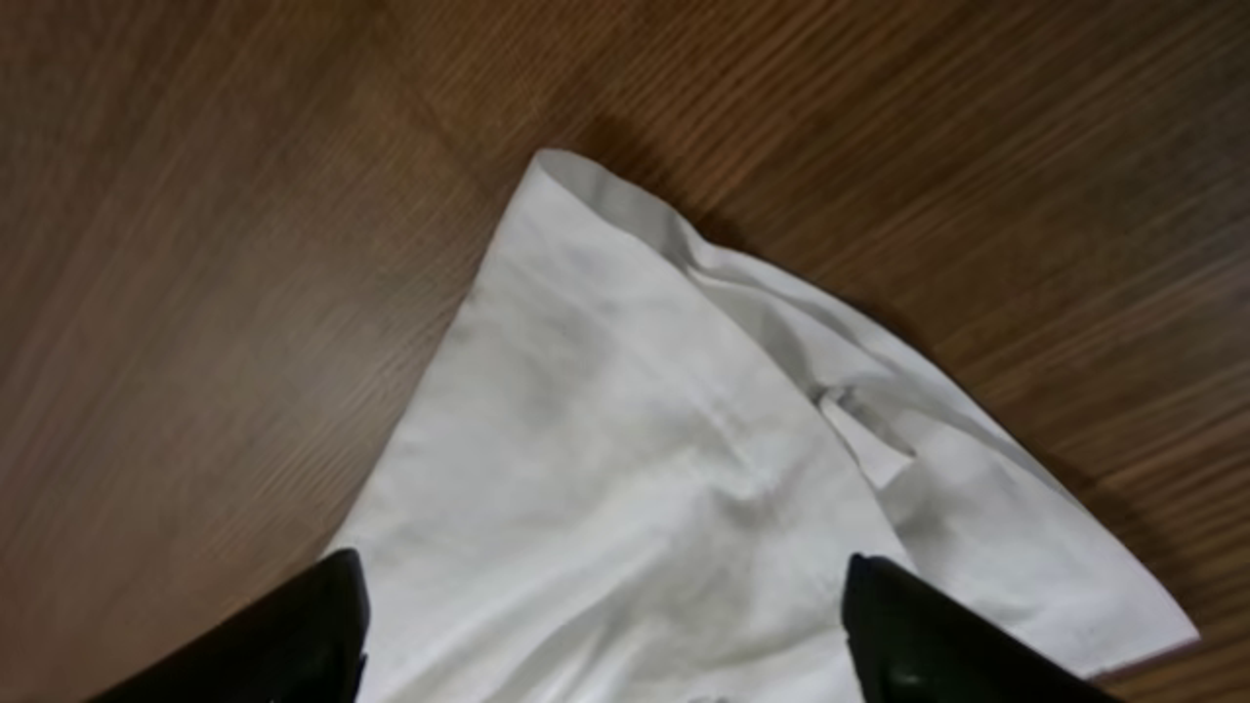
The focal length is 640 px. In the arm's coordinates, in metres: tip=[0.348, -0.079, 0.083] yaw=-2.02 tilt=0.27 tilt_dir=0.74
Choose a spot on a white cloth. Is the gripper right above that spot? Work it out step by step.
White cloth: pixel (678, 436)
Going straight down, the gripper lands at: (704, 367)
Gap right in the picture ≈ -0.007 m
Gap up in the picture ≈ -0.021 m
Picture right, in the arm's axes = (cos(yaw), sin(yaw)) = (cos(-2.02), sin(-2.02)) = (-0.434, -0.901)
Picture up, in the arm's axes = (-sin(yaw), cos(yaw)) = (0.901, -0.434)
Move = gap right × picture right + gap up × picture up = -0.007 × (-0.434, -0.901) + (-0.021) × (0.901, -0.434) = (-0.016, 0.015) m
Target = tip + move = (0.348, -0.079) + (-0.016, 0.015) = (0.332, -0.064) m
Distance to move = √((-0.016)² + 0.015²) = 0.022 m
Lined up (within 0.02 m)? 0.022 ≥ 0.02, so no
